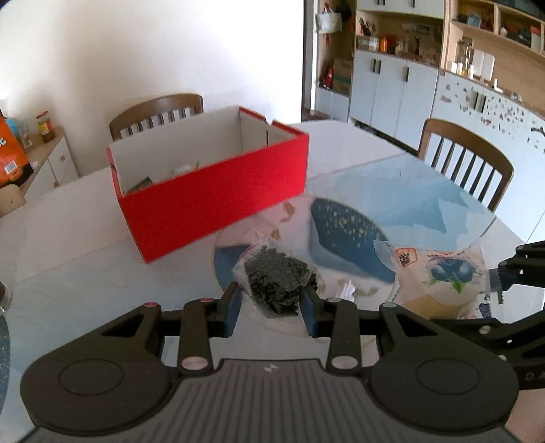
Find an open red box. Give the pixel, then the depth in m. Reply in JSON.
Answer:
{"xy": [211, 198], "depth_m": 0.312}

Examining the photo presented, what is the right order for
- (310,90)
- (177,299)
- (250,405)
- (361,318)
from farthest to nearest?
(310,90) → (177,299) → (361,318) → (250,405)

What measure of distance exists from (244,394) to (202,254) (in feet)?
0.93

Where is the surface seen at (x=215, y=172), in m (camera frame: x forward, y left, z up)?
(0.293, 0.067, 0.061)

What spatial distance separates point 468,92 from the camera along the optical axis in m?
1.27

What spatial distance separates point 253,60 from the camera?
1.08 metres

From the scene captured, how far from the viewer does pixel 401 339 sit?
63 mm

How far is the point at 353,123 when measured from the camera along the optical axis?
266.4cm

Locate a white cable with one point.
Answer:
(347, 290)

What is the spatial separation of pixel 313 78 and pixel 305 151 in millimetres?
3007

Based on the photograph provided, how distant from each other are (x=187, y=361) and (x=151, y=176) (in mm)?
452

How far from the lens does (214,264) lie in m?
0.31

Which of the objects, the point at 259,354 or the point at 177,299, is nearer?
the point at 259,354

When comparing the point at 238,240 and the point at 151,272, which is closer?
the point at 151,272

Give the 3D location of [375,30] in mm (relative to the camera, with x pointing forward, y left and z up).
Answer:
(1984, -1151, 2116)

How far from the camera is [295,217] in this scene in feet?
1.22

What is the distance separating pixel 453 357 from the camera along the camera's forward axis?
1.95 inches

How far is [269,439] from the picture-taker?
0.115ft

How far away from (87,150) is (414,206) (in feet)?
4.21
